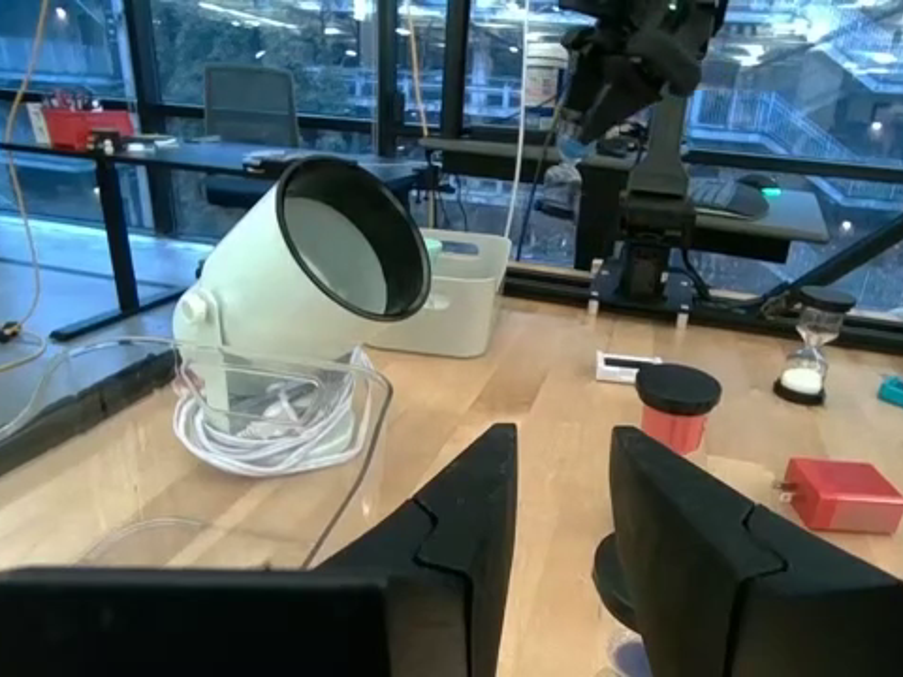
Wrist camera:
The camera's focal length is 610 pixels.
Before grasping the red plug block near x=847, y=499, does the gripper need to go left? Yes or no? no
Can you tell how far the red plug block near x=847, y=499 is from the camera? 37.2 cm
In the tool frame, what's the up-or-down component of the offset to the red plug block near x=847, y=499 from the tool axis? 16.1 cm down
